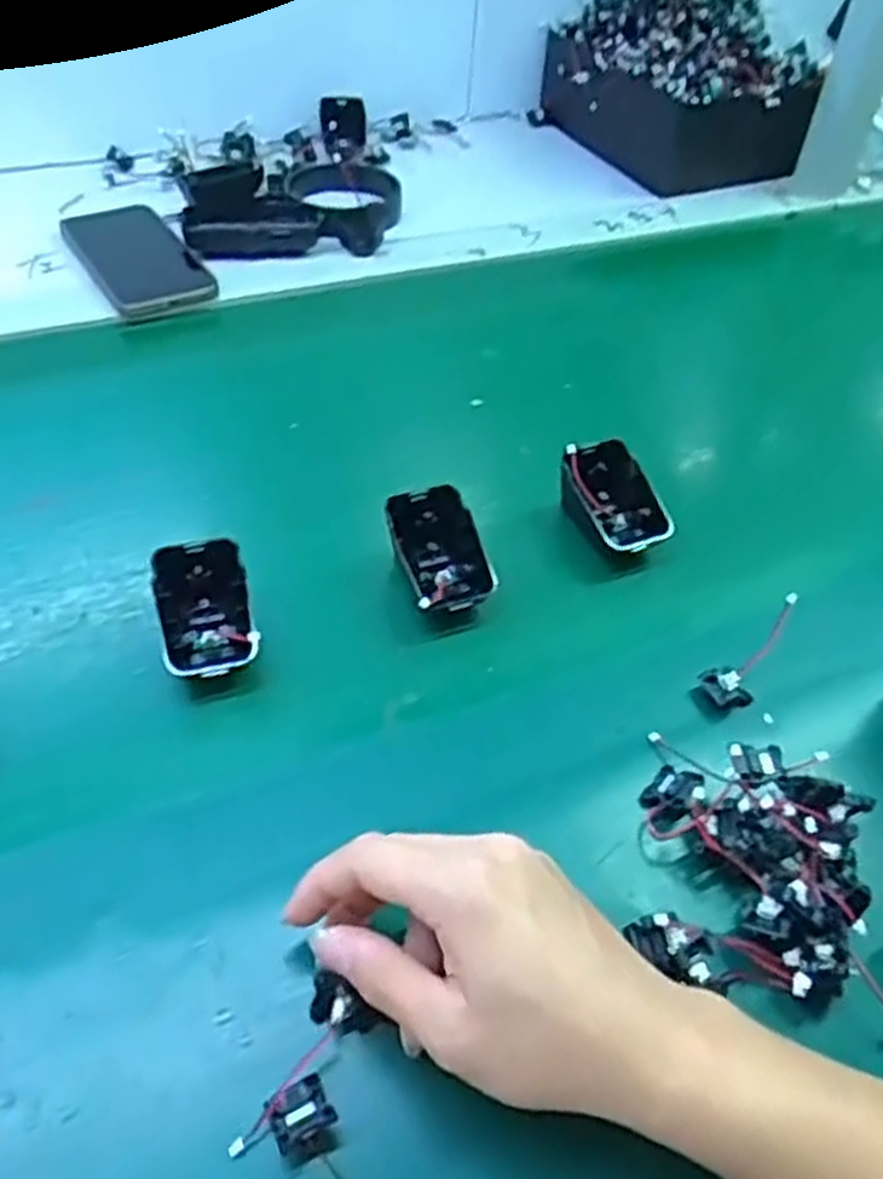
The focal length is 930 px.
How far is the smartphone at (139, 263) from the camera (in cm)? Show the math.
Opposite edges: (60, 222), (218, 295)
True size across the view ~ 13.7 cm
Size in pixels = sqrt((218 - 60)**2 + (295 - 222)**2) = 174 px
Distance from the camera = focal length * true size / size in pixels = 930 * 13.7 / 174 = 73.2 cm
